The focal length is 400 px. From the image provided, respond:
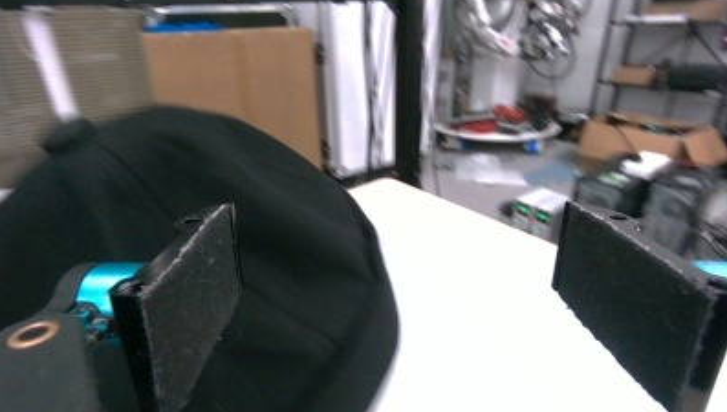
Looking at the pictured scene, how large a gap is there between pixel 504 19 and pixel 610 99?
991mm

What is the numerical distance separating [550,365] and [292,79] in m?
1.703

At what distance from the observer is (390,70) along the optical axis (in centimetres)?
140.5

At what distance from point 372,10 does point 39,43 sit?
1146 mm

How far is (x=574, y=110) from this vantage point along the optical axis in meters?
3.046

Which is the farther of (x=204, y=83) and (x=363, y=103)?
(x=363, y=103)

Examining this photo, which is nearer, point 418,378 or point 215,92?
point 418,378

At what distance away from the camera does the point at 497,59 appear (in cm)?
273.1

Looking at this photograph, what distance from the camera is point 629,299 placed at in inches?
3.08

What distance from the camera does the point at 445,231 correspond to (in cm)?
56.7

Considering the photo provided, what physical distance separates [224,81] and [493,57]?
6.147 ft

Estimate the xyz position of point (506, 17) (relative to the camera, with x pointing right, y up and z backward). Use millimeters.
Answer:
(935, 1238, -2623)

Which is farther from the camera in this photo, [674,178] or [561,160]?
[561,160]

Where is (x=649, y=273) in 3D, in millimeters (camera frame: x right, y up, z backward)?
(52, -12, -73)

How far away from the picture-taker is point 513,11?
261.2 centimetres

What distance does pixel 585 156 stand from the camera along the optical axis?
93.13 inches

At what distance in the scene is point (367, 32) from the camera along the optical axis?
4.035 feet

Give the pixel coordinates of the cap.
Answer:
(242,255)
